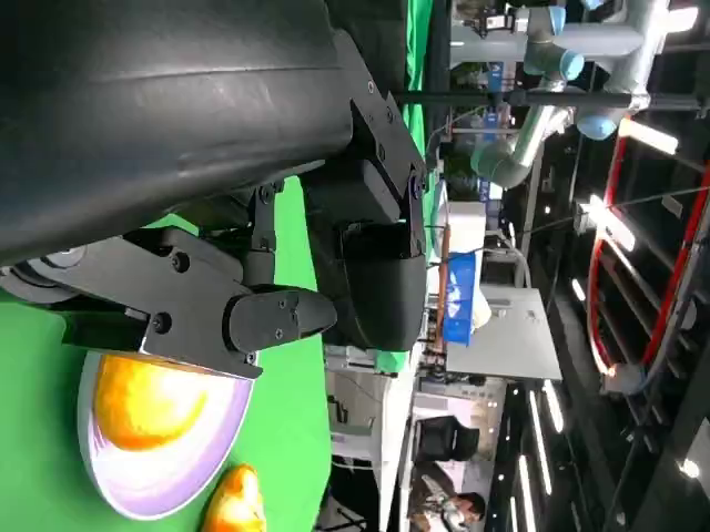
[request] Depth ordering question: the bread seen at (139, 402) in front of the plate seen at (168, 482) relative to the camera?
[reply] yes
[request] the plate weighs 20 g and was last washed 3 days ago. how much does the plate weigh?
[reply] the plate weighs 20 g.
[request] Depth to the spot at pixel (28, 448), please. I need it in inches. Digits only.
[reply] 8.5
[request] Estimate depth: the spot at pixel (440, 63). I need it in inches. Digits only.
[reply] 40.0
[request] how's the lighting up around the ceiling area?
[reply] the ceiling is mostly dark with some very bright, blown-out lights.
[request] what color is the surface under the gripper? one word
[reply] green
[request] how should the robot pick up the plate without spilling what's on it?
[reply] grip the rim gently and keep it level
